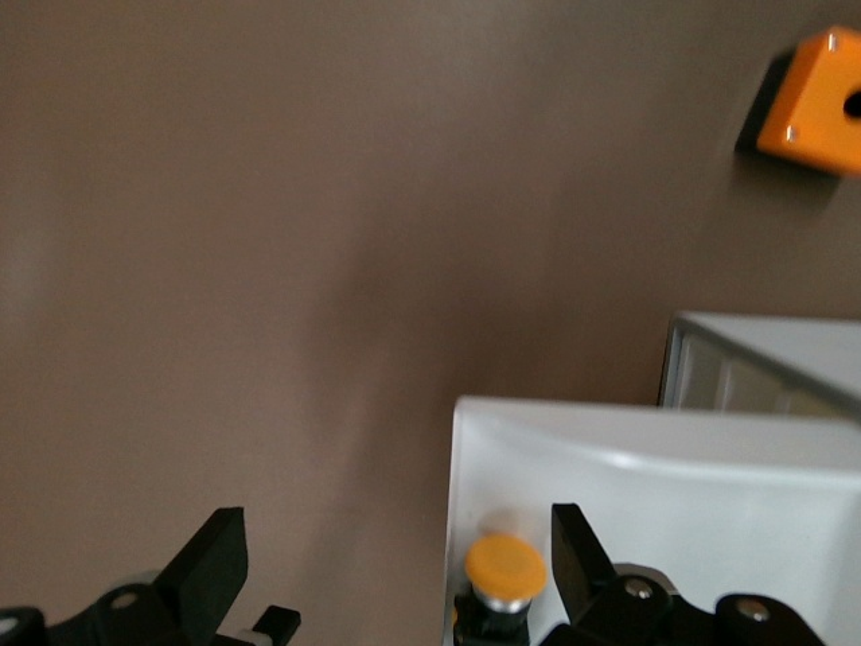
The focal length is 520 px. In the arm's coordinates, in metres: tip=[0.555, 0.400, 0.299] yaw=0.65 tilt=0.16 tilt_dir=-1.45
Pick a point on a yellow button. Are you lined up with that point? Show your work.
Yellow button: pixel (506, 571)
Spot straight below the gripper: (446, 304)
Gap right in the picture: about 0.040 m
Gap up in the picture: about -0.081 m
Picture right, in the arm's axes = (cos(yaw), sin(yaw)) = (cos(0.65), sin(0.65)) = (0.796, 0.605)
Picture up, in the arm's axes = (-sin(yaw), cos(yaw)) = (-0.605, 0.796)
Move = gap right * picture right + gap up * picture up = 0.040 * (0.796, 0.605) + (-0.081) * (-0.605, 0.796) = (0.081, -0.040) m
Target = tip + move = (0.555, 0.400) + (0.081, -0.040) = (0.636, 0.360) m
Length of the move = sqrt(0.081^2 + (-0.040)^2) = 0.090 m
Lined up (within 0.02 m)? 0.090 >= 0.02, so no
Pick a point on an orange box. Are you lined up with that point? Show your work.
Orange box: pixel (811, 128)
Spot straight below the gripper: (446, 304)
Gap right in the picture: about 0.253 m
Gap up in the picture: about 0.137 m
Picture right, in the arm's axes = (cos(yaw), sin(yaw)) = (cos(0.65), sin(0.65)) = (0.796, 0.605)
Picture up, in the arm's axes = (-sin(yaw), cos(yaw)) = (-0.605, 0.796)
Move = gap right * picture right + gap up * picture up = 0.253 * (0.796, 0.605) + 0.137 * (-0.605, 0.796) = (0.119, 0.262) m
Target = tip + move = (0.555, 0.400) + (0.119, 0.262) = (0.674, 0.662) m
Length of the move = sqrt(0.119^2 + 0.262^2) = 0.288 m
Lined up (within 0.02 m)? 0.288 >= 0.02, so no
